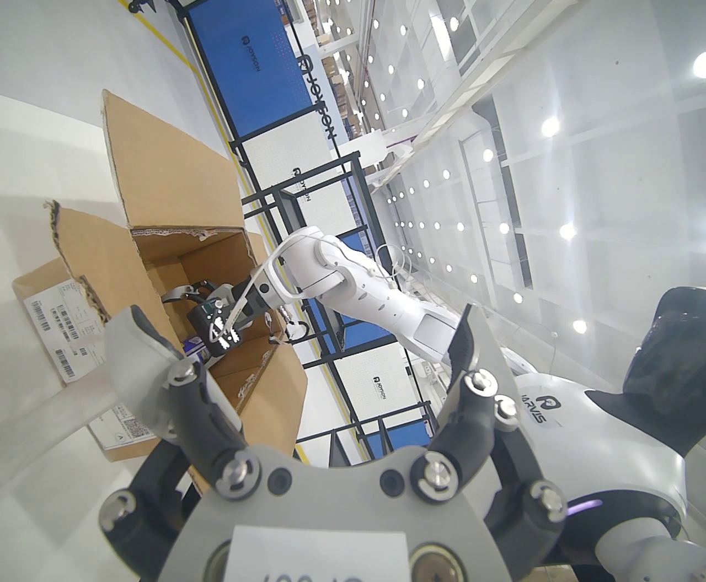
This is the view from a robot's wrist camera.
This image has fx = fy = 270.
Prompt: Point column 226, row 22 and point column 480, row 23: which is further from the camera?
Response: point column 480, row 23

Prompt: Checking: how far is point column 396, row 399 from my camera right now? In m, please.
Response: 3.79

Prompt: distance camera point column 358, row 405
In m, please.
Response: 3.84

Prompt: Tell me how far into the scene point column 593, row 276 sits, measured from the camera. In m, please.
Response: 3.89

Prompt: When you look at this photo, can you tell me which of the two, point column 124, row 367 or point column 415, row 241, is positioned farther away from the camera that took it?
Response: point column 415, row 241

